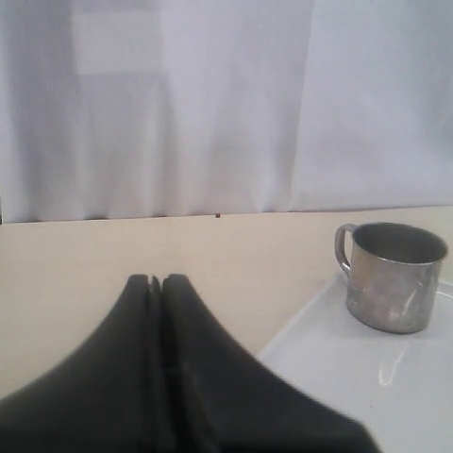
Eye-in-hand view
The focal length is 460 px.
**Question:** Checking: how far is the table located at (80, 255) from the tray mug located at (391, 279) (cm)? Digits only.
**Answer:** 35.7

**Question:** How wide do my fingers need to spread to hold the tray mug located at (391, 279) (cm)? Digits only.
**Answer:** 9.6

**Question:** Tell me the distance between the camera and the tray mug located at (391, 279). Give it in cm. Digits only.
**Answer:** 41.7

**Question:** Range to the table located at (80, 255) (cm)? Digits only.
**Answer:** 59.5

